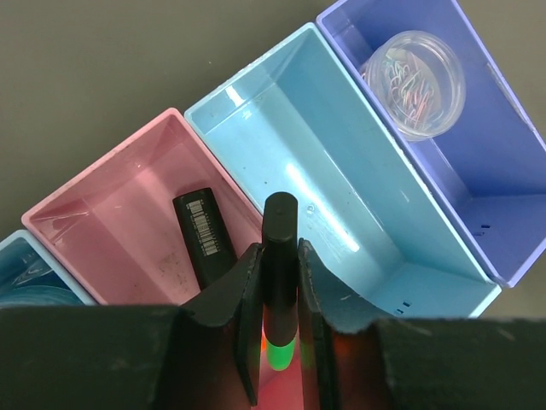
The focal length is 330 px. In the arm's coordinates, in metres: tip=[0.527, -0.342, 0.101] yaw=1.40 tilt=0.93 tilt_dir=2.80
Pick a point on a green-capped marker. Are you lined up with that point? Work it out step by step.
Green-capped marker: pixel (279, 356)
Spot straight below the gripper: (279, 248)
Offset right in the image: about 0.002 m
Offset up in the image: about -0.050 m
Image right, in the arm's axes = (cos(yaw), sin(yaw)) = (cos(1.40), sin(1.40)) = (0.170, 0.985)
Image up, in the arm's axes = (-sin(yaw), cos(yaw)) = (-0.985, 0.170)
Move = offset right * image right + offset up * image up = 0.002 * (0.170, 0.985) + (-0.050) * (-0.985, 0.170) = (0.050, -0.007) m
New position = tip + move = (0.527, -0.342) + (0.050, -0.007) = (0.577, -0.349) m
Length of the move = sqrt(0.050^2 + (-0.007)^2) = 0.050 m
Lined up (within 0.02 m)? 0.050 >= 0.02, so no
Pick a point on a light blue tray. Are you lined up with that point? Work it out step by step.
Light blue tray: pixel (291, 125)
Spot straight below the gripper: (279, 248)
Offset right in the image: about 0.022 m
Offset up in the image: about 0.075 m
Image right, in the arm's axes = (cos(yaw), sin(yaw)) = (cos(1.40), sin(1.40)) = (0.170, 0.985)
Image up, in the arm's axes = (-sin(yaw), cos(yaw)) = (-0.985, 0.170)
Move = offset right * image right + offset up * image up = 0.022 * (0.170, 0.985) + 0.075 * (-0.985, 0.170) = (-0.070, 0.034) m
New position = tip + move = (0.527, -0.342) + (-0.070, 0.034) = (0.457, -0.308) m
Length of the move = sqrt((-0.070)^2 + 0.034^2) = 0.078 m
Lined up (within 0.02 m)? 0.078 >= 0.02, so no
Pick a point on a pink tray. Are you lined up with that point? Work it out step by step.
Pink tray: pixel (108, 224)
Spot straight below the gripper: (279, 248)
Offset right in the image: about -0.089 m
Offset up in the image: about 0.010 m
Image right, in the arm's axes = (cos(yaw), sin(yaw)) = (cos(1.40), sin(1.40)) = (0.170, 0.985)
Image up, in the arm's axes = (-sin(yaw), cos(yaw)) = (-0.985, 0.170)
Move = offset right * image right + offset up * image up = -0.089 * (0.170, 0.985) + 0.010 * (-0.985, 0.170) = (-0.025, -0.086) m
New position = tip + move = (0.527, -0.342) + (-0.025, -0.086) = (0.502, -0.428) m
Length of the move = sqrt((-0.025)^2 + (-0.086)^2) = 0.090 m
Lined up (within 0.02 m)? 0.090 >= 0.02, so no
